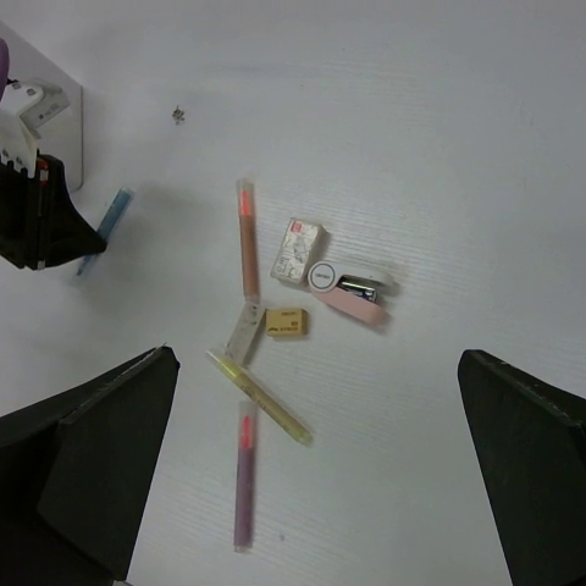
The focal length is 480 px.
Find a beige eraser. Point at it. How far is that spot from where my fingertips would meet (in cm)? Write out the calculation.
Where the fingertips would meet: pixel (314, 358), depth ≈ 14.9 cm
Beige eraser: pixel (282, 322), depth ≈ 40.3 cm
Ahead = object depth - fingertip depth = 40.3 - 14.9 = 25.4 cm
Right of the fingertips ≈ -2.7 cm
Down from the fingertips ≈ 0.6 cm
Distance = sqrt(ahead^2 + right^2 + down^2) = sqrt(25.4^2 + (-2.7)^2 + 0.6^2) = 25.6 cm
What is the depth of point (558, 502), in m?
0.087
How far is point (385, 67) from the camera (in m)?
0.434
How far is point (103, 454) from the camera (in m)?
0.100
